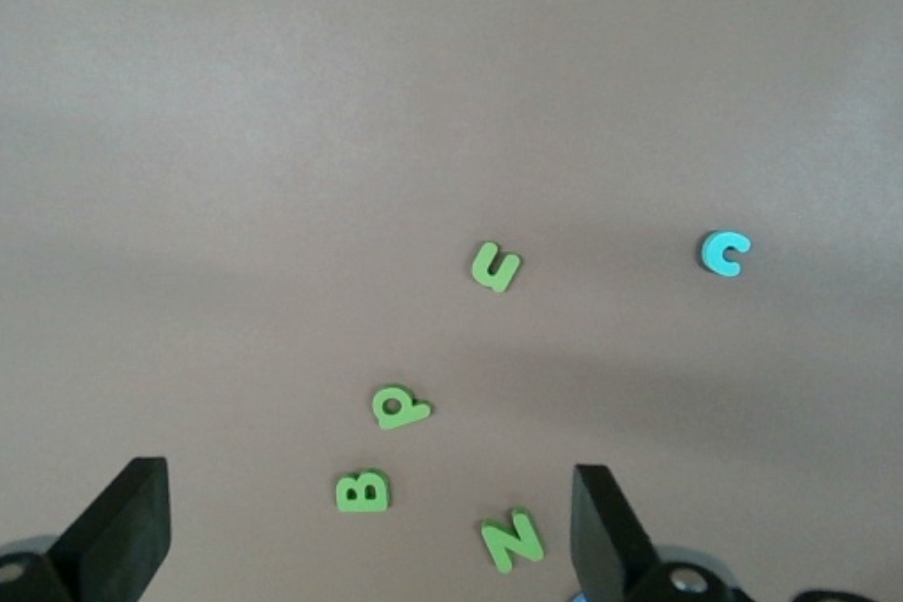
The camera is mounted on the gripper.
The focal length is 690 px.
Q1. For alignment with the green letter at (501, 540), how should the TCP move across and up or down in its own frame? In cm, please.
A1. 6.3 cm to the right / 14.2 cm down

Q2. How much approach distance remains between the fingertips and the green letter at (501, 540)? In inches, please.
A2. 9.3 in

